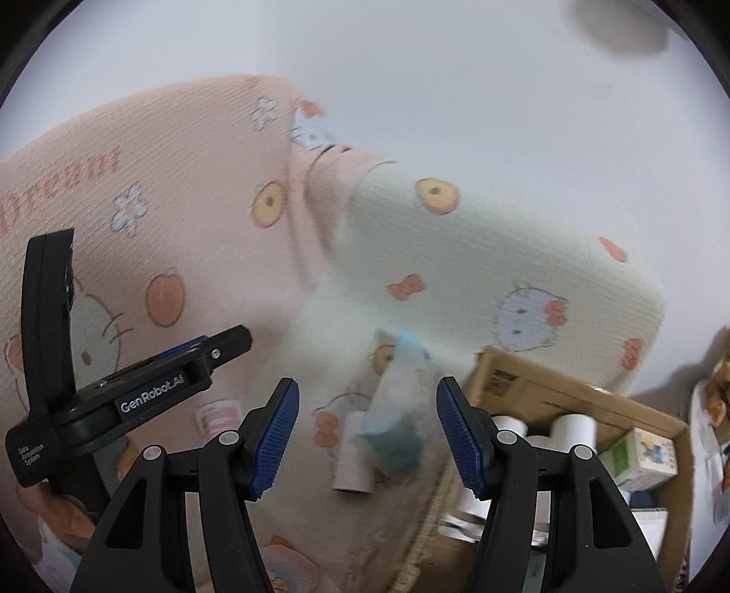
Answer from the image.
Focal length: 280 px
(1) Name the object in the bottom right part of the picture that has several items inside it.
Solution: It is an open cardboard box.
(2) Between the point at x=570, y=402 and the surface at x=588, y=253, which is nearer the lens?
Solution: The point at x=570, y=402 is nearer the lens.
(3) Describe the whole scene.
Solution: A black gripper with blue pads on its jaws is held over a soft fabric printed with cartoon cats, bows and flowers. A white cylinder and a pale blue and white item lie on the fabric, and an open box holding white cylinders and other small items stands to the right. A plain pale wall is behind them.
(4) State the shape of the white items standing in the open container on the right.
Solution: Cylindrical.
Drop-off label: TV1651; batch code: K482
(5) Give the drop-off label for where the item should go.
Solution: The drop-off label is TV1651.
